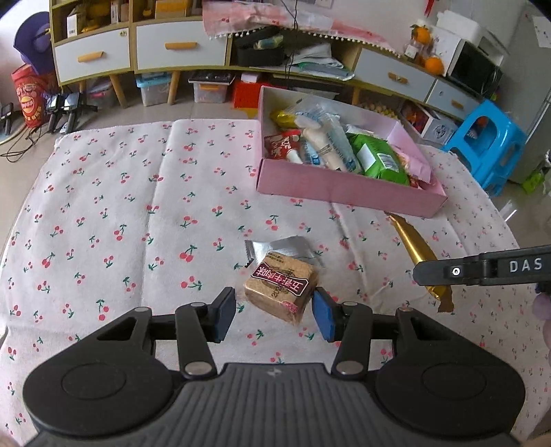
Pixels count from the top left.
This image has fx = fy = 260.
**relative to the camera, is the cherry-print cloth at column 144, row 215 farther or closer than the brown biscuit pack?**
Farther.

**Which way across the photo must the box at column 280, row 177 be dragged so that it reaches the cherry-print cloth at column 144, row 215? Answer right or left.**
Left.

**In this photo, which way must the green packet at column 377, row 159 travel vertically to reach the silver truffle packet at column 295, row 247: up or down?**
Down.

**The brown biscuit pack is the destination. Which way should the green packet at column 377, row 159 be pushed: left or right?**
Left.

